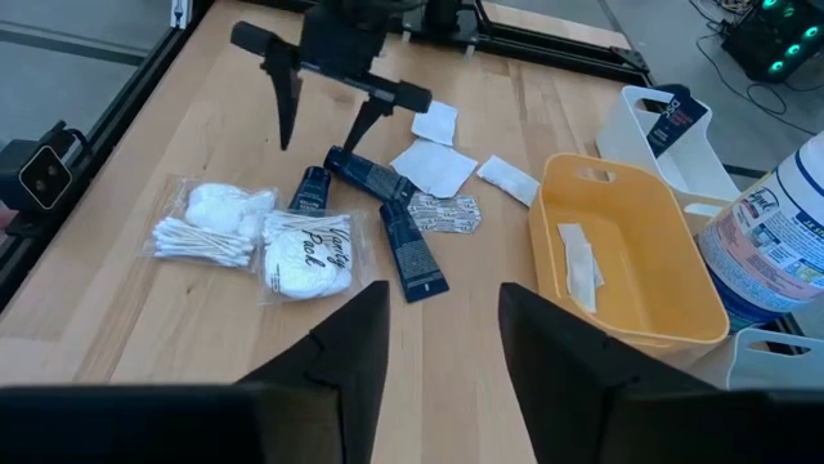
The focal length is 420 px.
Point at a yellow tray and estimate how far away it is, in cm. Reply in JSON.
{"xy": [662, 313], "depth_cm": 41.6}
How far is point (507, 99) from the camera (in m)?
0.627
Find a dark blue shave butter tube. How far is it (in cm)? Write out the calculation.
Position in the image: (425, 284)
Endpoints: (398, 201), (428, 296)
Size in the image = √((428 − 398)² + (296 − 201)²) = 100 px
Physical size ≈ 10.0 cm
Distance = focal length × physical size / size in the image = 420 × 10.0 / 100 = 42.0 cm
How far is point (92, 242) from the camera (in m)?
0.363
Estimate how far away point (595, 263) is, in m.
0.455
